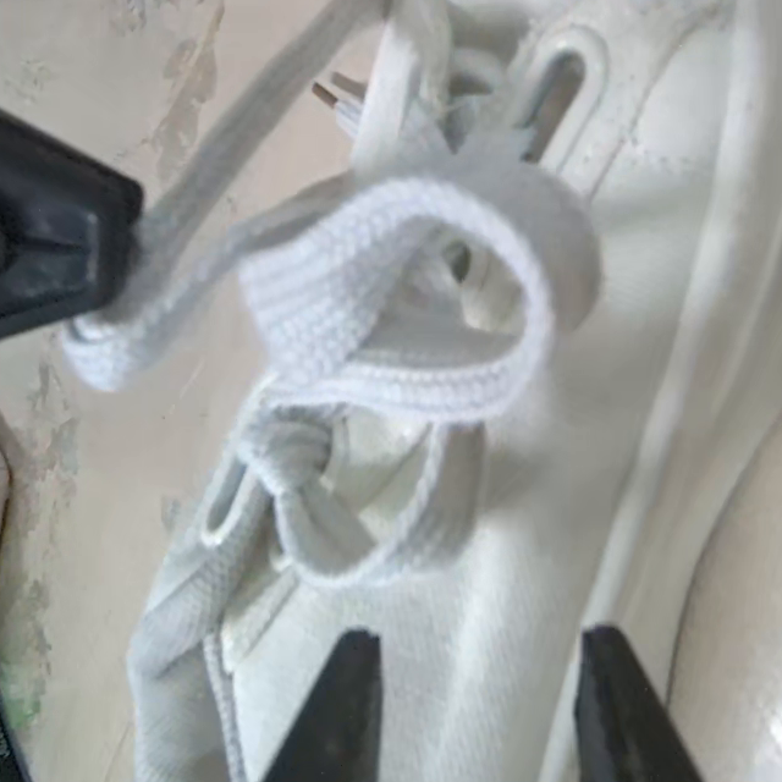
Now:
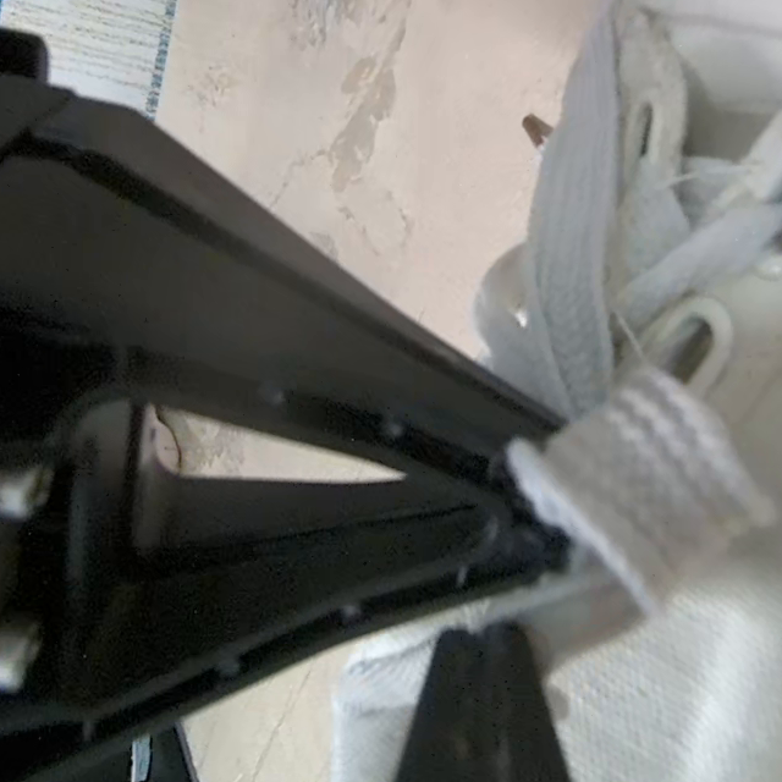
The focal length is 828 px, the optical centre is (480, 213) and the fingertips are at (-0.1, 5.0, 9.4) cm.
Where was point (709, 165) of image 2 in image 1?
[470, 99]
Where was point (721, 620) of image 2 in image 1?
[484, 532]
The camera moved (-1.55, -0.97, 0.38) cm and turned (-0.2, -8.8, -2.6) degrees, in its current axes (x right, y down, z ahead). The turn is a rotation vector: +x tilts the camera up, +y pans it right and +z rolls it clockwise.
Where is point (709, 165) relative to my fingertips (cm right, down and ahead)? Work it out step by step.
In image 1: (470, 99)
Lens distortion: small
Corrected for the turn = (470, 99) rotated by (0.2, 8.8, 2.6) degrees = (603, 97)
Disparity in x = 603 - 709 = -106 px
Pixels from centre = 603 - 480 = 123 px
Depth = (focal length × move right - pixels from centre × move ahead) / disparity = (828 × (-1.55) - 123 × 0.38) / (-106) = (-1283.4 - 46.74) / (-106) = -1330.14 / (-106) = 12.5 cm
Right of the camera = (x - centre x) × depth / focal length = (709 - 480) × 12.5 / 828 = 3.5 cm
Down from the camera = (y - centre y) × depth / focal length = (165 - 213) × 12.5 / 828 = -0.7 cm
Offset = (right, down, depth) - fingertips = (3.5, -0.7, 12.5) - (-0.1, 5.0, 9.4) = (3.6, -5.7, 3.1) cm
Between the fingers? no
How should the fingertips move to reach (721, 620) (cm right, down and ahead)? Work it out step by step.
In image 1: (484, 532)
Lens distortion: small
Corrected for the turn = (484, 532) rotated by (0.2, 8.8, 2.6) degrees = (597, 535)
Disparity in x = 597 - 721 = -124 px
Pixels from centre = 597 - 480 = 117 px
Depth = (focal length × move right - pixels from centre × move ahead) / disparity = (828 × (-1.55) - 117 × 0.38) / (-124) = (-1283.4 - 44.46) / (-124) = -1327.86 / (-124) = 10.7 cm
Right of the camera ≈ 3.1 cm
Down from the camera ≈ 4.9 cm
Offset = (right, down, depth) - fingertips = (3.1, 4.9, 10.7) - (-0.1, 5.0, 9.4) = (3.2, -0.1, 1.3) cm
Between the fingers? maybe
